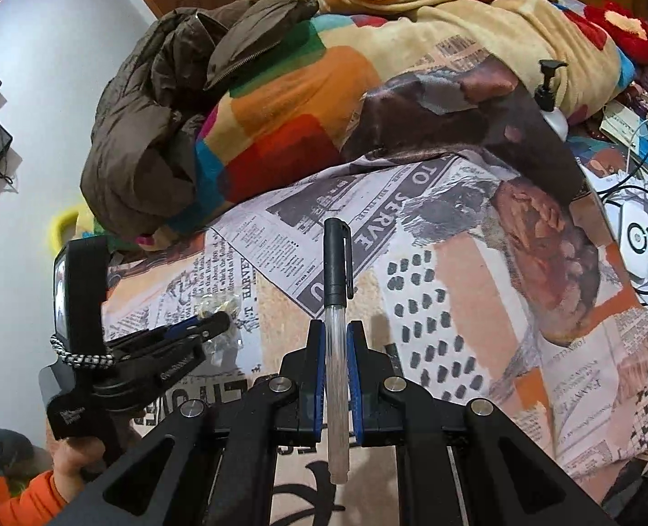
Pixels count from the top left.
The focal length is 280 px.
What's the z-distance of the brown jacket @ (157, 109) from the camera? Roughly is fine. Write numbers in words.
twenty-seven centimetres
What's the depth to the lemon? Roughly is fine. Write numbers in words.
can't see any lemon
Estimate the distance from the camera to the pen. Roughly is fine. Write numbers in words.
thirteen centimetres
